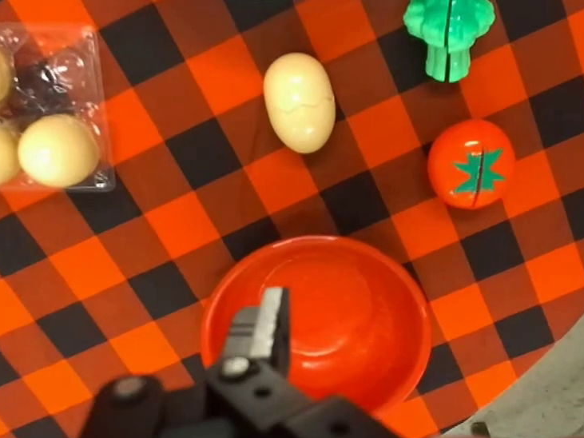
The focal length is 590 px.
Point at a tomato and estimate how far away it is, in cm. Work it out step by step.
Pixel: (470, 168)
Edge pixels: (429, 178), (513, 150)
Span in pixels = sqrt((513 - 429)^2 + (178 - 150)^2) = 89 px
Physical span ≈ 5.7 cm
Distance = focal length * physical span / span in pixels = 590 * 5.7 / 89 = 37.8 cm
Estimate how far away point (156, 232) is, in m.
0.43
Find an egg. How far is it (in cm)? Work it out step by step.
Pixel: (295, 81)
Edge pixels: (288, 53), (312, 152)
Span in pixels = sqrt((312 - 288)^2 + (152 - 53)^2) = 102 px
Physical span ≈ 6.2 cm
Distance = focal length * physical span / span in pixels = 590 * 6.2 / 102 = 35.9 cm
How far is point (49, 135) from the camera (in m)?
0.36
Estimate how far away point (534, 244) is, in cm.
45.3
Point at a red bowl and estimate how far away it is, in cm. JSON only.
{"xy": [359, 316], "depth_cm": 46.6}
